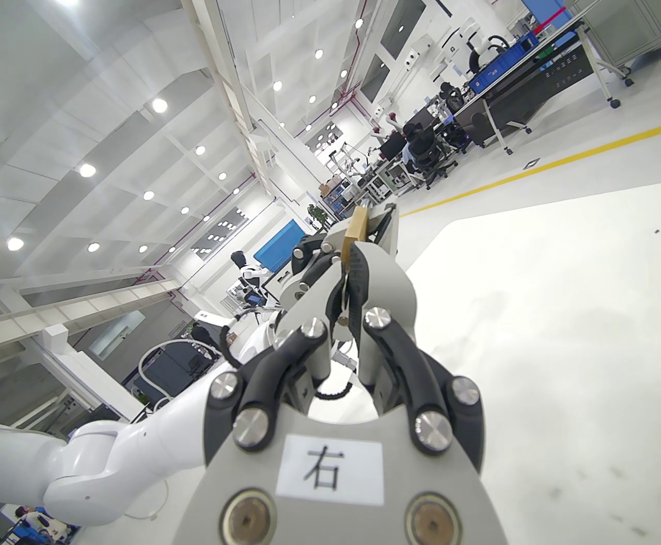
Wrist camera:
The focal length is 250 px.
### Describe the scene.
A gripper with a labelled base reaches forward over a pale table in a large indoor workspace, meeting another gripper around a small block. White robot arms are on the left, and desks, chairs and equipment stand in the background. The view is tilted, with a high ceiling dotted with round lights.

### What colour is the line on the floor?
Yellow

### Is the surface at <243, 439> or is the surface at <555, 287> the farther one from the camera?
the surface at <555, 287>

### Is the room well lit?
Yes, it is brightly lit by many ceiling lights.

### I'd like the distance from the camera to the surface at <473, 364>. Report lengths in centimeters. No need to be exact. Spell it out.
twenty-six centimetres

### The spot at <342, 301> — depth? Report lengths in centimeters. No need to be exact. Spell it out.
eleven centimetres

